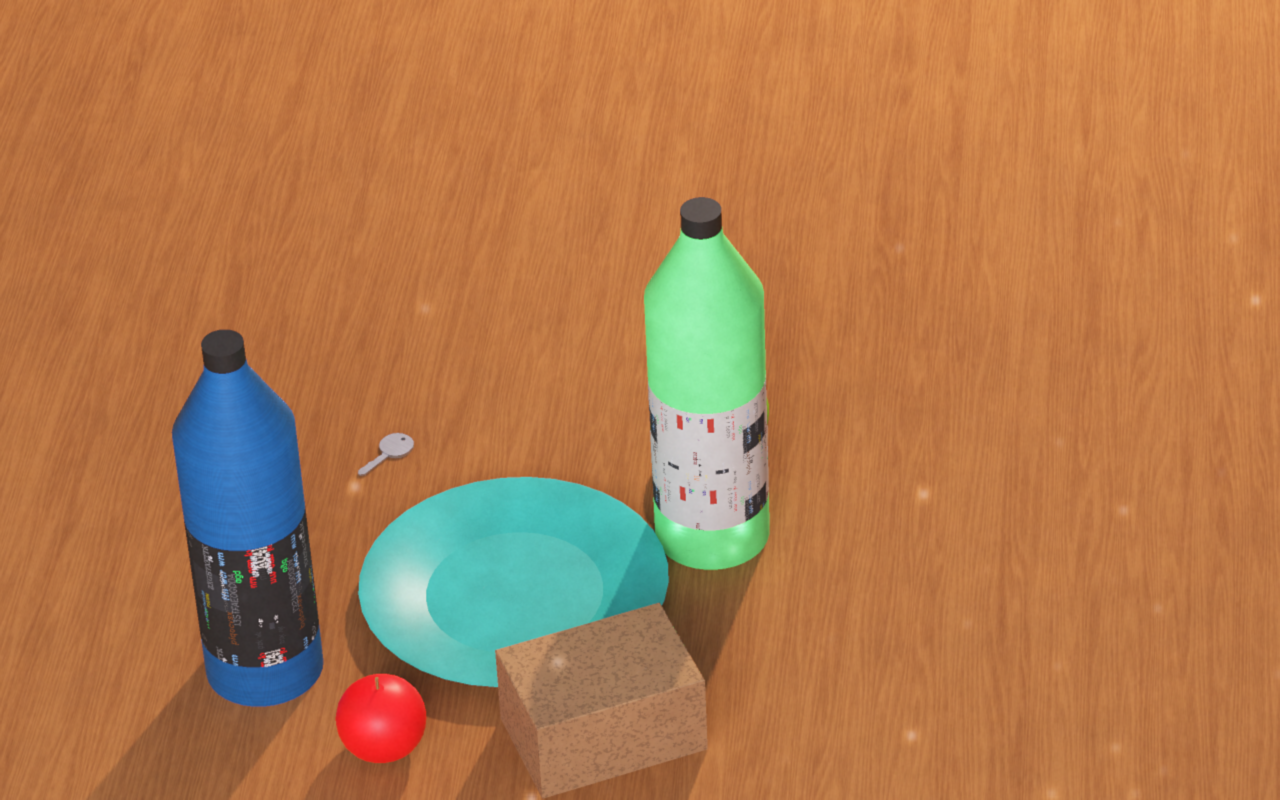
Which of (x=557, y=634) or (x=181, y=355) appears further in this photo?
(x=181, y=355)

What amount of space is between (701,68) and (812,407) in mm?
473

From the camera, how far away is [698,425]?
3.122 meters

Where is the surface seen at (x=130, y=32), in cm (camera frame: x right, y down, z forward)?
(-45.7, -33.0, 379.1)

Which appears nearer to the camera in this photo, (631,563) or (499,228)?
(631,563)

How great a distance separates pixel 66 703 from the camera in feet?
10.265

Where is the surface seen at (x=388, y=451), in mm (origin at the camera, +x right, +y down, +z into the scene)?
(-198, 41, 3330)

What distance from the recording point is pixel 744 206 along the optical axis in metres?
3.560

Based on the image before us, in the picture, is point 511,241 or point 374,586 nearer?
point 374,586

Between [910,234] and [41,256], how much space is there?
728 mm

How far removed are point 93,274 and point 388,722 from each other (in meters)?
0.657

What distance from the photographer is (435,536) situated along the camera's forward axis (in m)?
3.240

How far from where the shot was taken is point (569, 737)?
3005 mm

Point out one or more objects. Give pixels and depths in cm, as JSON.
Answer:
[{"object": "key", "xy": [390, 450], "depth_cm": 333.1}, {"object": "plate", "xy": [504, 571], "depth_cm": 321.6}]

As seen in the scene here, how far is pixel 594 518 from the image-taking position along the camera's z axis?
10.650ft

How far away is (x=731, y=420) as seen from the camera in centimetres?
312.3

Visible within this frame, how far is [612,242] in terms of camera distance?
352.9cm

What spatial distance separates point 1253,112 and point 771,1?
17.78 inches
